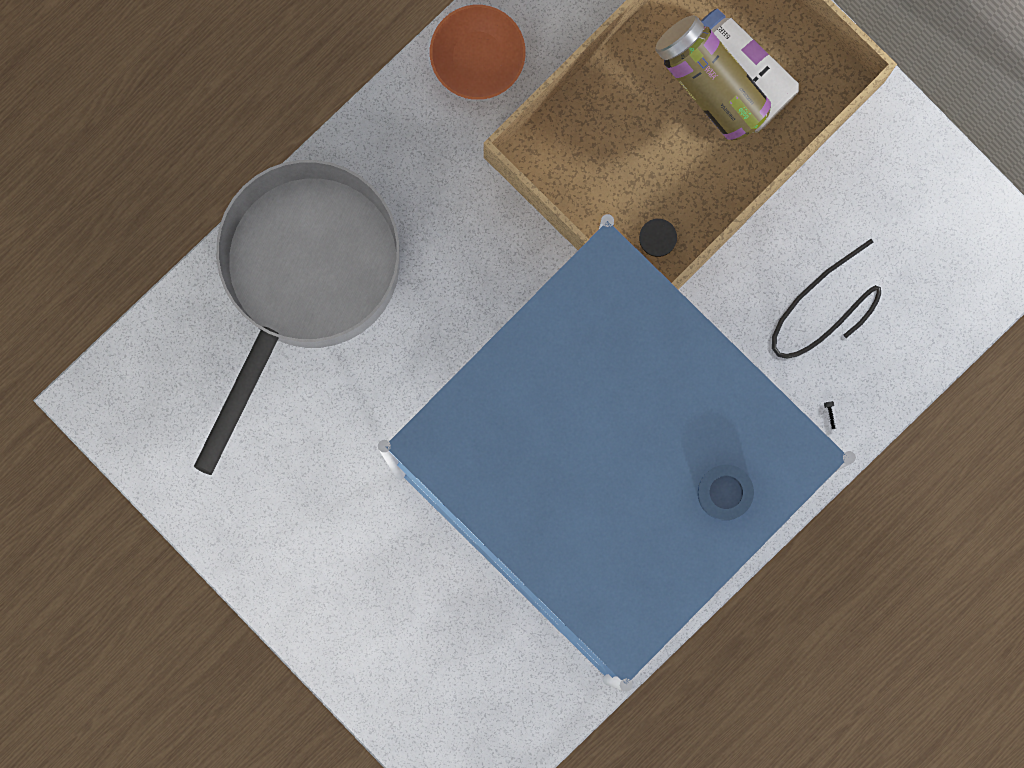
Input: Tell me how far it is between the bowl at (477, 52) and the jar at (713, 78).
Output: I get 0.30 m.
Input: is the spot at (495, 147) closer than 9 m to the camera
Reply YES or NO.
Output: YES
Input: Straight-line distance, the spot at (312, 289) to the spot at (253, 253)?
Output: Around 0.08 m, point to point.
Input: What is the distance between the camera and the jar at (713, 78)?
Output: 3.88 m.
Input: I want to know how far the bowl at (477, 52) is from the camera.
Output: 4.04 m, roughly.
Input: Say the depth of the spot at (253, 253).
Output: Roughly 4.02 m.
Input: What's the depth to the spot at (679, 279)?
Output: 3.90 m from the camera.
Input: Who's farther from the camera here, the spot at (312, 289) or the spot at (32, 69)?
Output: It would be the spot at (32, 69).
